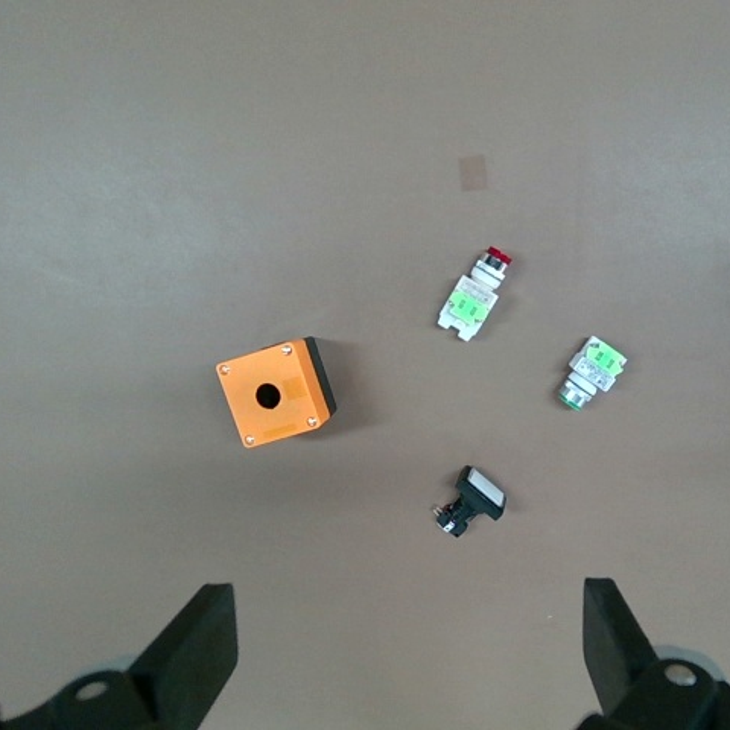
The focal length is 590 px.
<question>What horizontal-and-vertical displacement aligns the gripper with the orange box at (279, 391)? Use centimeters.</question>
<answer>left: 13.5; up: 1.6</answer>
<question>how far do I still have to push forward to be even with the orange box
Use centimeters.</question>
<answer>33.5</answer>
